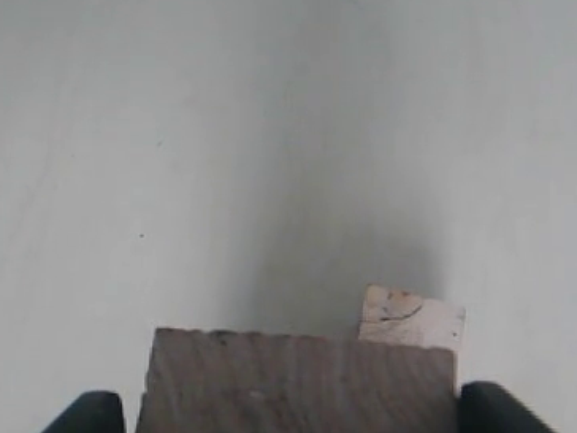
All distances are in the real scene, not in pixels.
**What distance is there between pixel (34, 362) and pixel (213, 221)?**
103 mm

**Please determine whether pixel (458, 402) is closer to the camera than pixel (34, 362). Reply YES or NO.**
YES

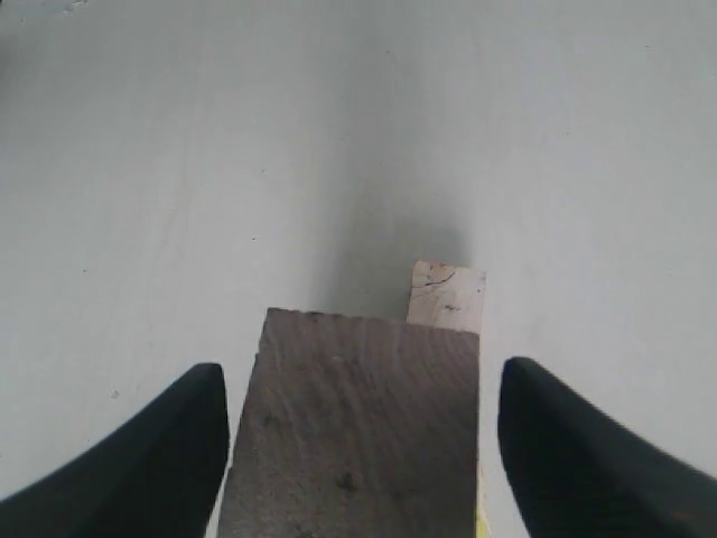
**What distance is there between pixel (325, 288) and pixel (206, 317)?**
74 mm

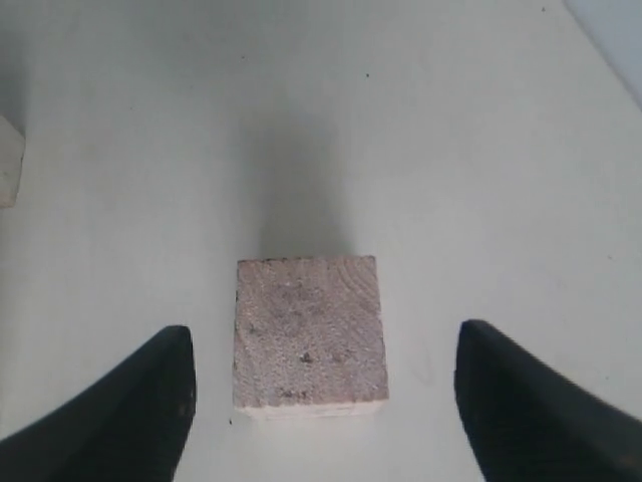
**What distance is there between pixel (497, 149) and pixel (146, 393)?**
221 mm

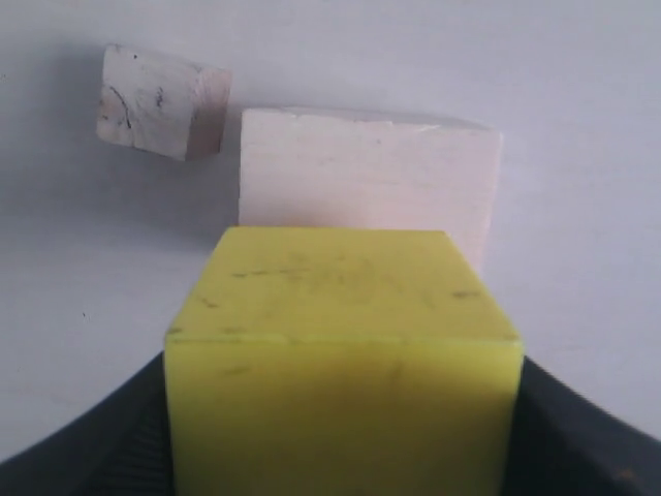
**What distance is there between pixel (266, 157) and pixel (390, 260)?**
71 mm

